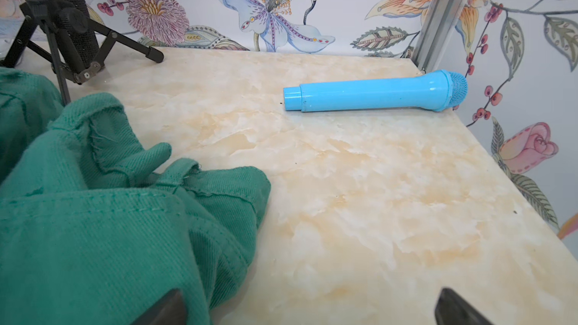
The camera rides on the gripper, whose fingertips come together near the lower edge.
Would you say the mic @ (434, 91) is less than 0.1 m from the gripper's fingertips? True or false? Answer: false
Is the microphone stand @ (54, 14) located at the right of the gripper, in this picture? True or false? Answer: false
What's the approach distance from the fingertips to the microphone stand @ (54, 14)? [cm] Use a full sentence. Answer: Along where the gripper points, the separation between its tips and the microphone stand @ (54, 14) is 21.5 cm.
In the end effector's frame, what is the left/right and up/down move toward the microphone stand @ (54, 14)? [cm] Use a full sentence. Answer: To center the microphone stand @ (54, 14) on the tool axis, the gripper moves 24.9 cm to the left and 9.5 cm up.
